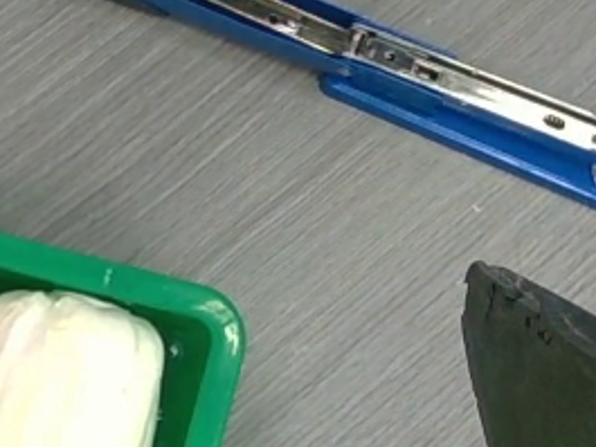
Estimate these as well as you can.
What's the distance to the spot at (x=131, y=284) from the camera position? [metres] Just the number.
0.298
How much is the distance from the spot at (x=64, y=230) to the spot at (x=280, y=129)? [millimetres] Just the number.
99
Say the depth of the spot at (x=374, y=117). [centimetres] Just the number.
38.0
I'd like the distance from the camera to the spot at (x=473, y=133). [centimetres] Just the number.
37.6
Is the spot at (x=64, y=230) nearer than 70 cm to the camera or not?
yes
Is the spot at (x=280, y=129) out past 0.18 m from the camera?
yes
